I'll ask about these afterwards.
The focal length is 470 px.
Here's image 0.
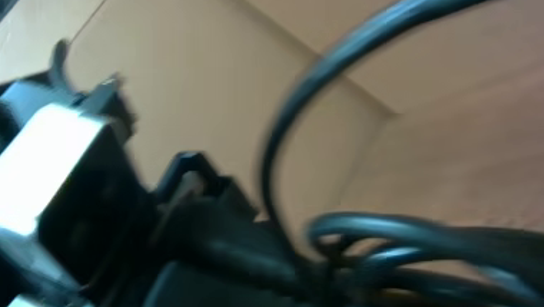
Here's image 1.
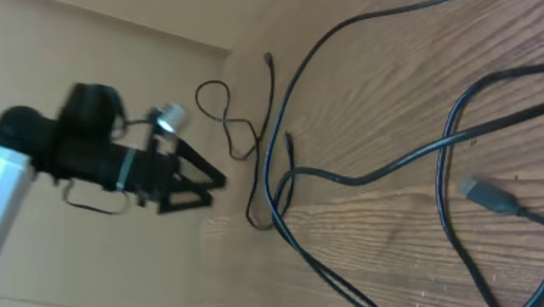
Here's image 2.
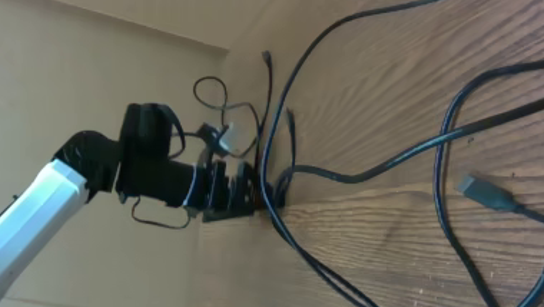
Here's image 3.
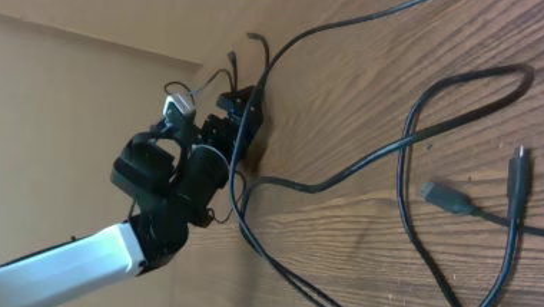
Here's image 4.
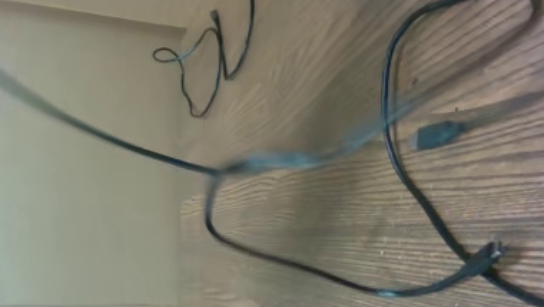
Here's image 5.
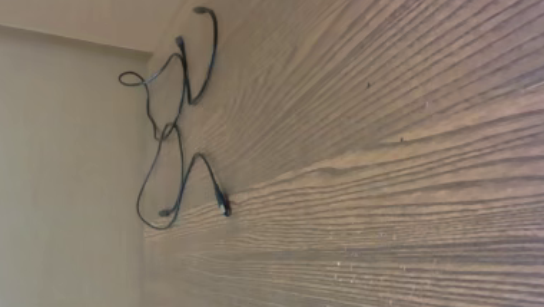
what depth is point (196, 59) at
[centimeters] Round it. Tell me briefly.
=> Roughly 73 centimeters.
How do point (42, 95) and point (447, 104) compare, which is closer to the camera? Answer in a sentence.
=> That would be point (447, 104).
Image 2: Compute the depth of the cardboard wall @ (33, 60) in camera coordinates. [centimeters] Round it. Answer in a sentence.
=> The cardboard wall @ (33, 60) sits about 94 centimeters away.
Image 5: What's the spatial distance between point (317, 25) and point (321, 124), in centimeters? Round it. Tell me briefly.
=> About 9 centimeters, straight-line.
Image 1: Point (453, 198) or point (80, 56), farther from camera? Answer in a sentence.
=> My answer is point (80, 56).
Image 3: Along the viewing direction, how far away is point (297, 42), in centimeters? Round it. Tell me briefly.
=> Approximately 61 centimeters.
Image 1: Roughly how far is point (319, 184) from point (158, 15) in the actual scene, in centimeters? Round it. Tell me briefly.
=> Close to 57 centimeters.
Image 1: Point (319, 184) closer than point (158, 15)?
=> Yep
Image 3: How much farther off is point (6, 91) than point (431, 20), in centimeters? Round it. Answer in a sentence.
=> I'd say 52 centimeters.
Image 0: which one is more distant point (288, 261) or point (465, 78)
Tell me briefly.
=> Probably point (465, 78).
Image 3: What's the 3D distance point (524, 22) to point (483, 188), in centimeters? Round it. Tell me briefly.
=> Straight line: 10 centimeters.
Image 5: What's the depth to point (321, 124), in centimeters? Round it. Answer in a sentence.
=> The depth is 41 centimeters.
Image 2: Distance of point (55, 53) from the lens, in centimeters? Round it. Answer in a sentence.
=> I'd say 96 centimeters.
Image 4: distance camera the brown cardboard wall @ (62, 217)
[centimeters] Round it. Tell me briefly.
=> Depth: 88 centimeters.
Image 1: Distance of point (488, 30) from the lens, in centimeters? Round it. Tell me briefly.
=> 37 centimeters or so.
